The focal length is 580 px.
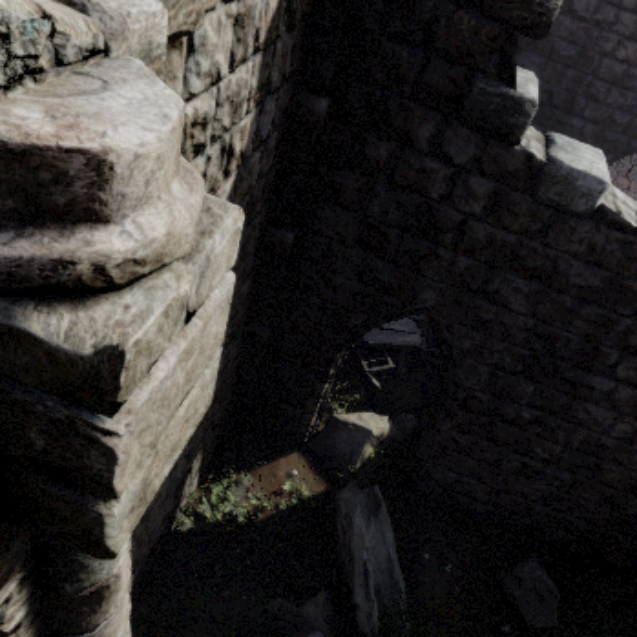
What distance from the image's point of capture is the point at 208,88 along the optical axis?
3.75 meters

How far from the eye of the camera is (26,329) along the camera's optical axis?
1.67 metres

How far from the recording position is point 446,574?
916 cm

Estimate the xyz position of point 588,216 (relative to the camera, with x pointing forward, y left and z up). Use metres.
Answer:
(6.14, -2.88, 1.08)

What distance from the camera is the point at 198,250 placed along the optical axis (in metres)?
2.10

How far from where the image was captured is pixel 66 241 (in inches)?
65.2

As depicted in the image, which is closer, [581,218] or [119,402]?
[119,402]

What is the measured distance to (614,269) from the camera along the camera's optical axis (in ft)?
21.1

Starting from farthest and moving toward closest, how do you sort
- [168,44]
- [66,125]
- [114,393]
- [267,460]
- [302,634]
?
1. [267,460]
2. [302,634]
3. [168,44]
4. [114,393]
5. [66,125]

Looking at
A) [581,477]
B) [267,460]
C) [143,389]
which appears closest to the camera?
[143,389]

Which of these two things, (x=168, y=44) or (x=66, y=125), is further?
(x=168, y=44)

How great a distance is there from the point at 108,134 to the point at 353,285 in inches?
238

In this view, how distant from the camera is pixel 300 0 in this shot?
4.98 meters

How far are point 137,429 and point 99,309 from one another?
0.50 metres

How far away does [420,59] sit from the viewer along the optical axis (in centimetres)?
577

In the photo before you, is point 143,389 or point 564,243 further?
point 564,243

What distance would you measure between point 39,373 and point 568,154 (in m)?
5.84

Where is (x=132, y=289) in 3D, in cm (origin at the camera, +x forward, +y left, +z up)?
(185, 58, 9)

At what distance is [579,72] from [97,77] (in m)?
14.4

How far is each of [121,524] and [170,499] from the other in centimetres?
545

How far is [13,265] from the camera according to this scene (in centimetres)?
160

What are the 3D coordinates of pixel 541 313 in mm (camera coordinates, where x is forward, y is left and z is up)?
(7010, -2719, 56)

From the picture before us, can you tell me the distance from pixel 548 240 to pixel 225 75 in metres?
4.12
